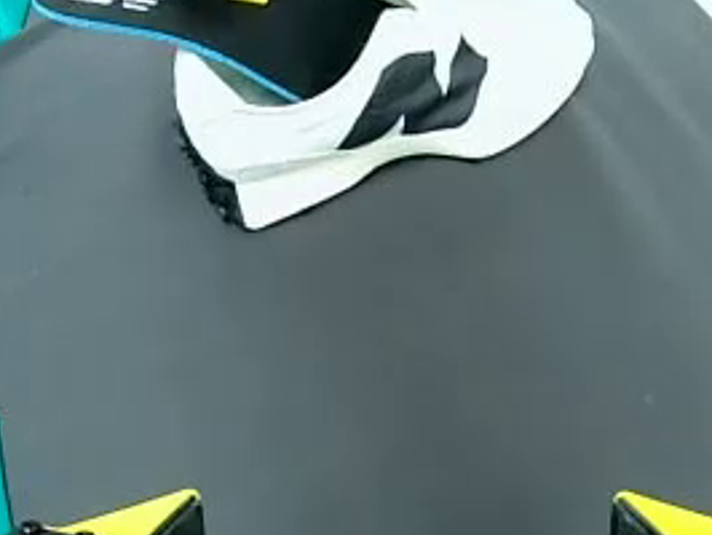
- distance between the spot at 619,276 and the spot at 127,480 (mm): 315
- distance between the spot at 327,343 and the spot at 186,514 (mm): 220
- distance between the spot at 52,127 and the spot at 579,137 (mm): 413
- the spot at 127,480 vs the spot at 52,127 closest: spot at 127,480
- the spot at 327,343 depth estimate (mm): 315
